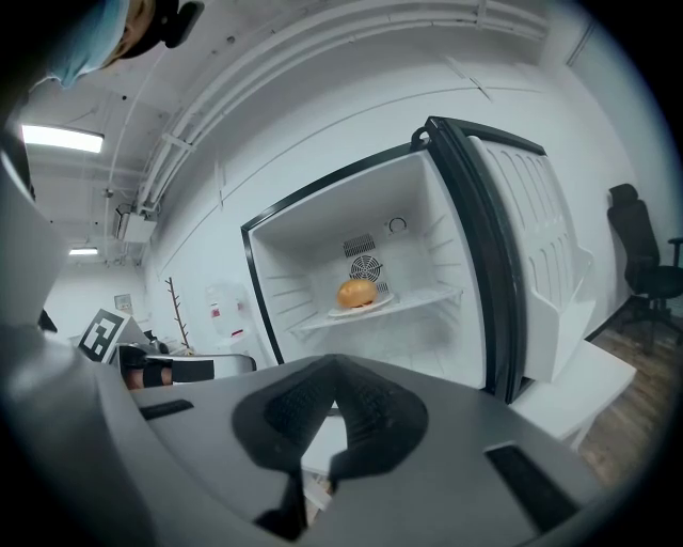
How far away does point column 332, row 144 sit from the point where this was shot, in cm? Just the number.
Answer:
95.3
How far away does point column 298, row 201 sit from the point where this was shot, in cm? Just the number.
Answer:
28.0
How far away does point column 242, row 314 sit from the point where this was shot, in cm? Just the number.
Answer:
122.5
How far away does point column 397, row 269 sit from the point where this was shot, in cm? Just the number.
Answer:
42.6
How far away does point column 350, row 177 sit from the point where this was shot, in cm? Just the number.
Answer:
24.6
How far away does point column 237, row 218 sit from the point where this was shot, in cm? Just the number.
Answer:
127.7
